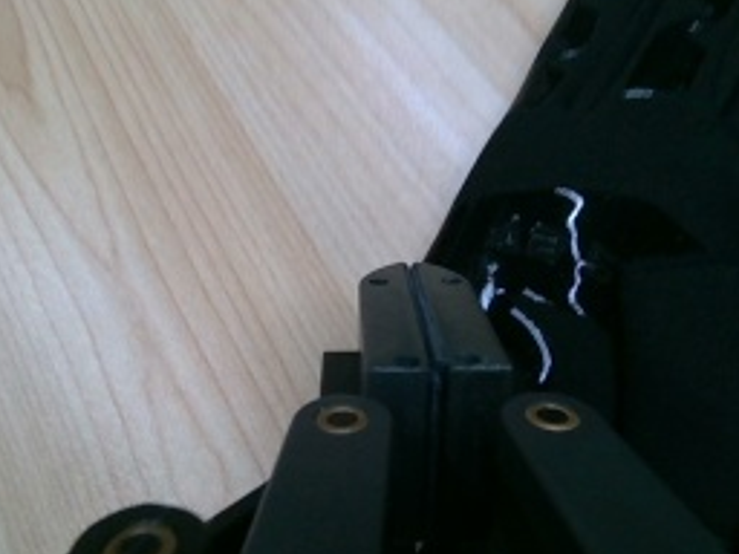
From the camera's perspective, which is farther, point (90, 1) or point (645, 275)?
point (90, 1)

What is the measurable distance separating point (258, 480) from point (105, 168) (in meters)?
0.075

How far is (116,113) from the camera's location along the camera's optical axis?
14.0cm

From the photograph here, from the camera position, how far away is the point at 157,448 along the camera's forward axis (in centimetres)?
11.6

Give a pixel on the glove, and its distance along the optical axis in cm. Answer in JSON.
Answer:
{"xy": [728, 258], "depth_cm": 10.7}

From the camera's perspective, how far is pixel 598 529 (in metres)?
0.055

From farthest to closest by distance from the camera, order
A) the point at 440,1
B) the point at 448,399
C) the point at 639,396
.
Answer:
the point at 440,1
the point at 639,396
the point at 448,399

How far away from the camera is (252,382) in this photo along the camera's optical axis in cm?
12.1

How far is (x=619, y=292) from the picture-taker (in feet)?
0.342

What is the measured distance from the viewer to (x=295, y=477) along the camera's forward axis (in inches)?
2.43

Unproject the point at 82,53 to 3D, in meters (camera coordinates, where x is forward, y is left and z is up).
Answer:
(0.146, 0.068, 0.053)

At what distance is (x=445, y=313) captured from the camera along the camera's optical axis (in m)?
0.088

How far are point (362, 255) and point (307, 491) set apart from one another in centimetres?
7.4

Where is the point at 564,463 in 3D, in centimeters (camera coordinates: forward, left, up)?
(6.4, -2.0, -1.9)

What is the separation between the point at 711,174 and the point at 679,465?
5.2cm

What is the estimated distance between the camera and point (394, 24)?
148mm

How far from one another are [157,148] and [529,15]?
0.303 feet

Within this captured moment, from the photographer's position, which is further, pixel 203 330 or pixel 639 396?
pixel 203 330
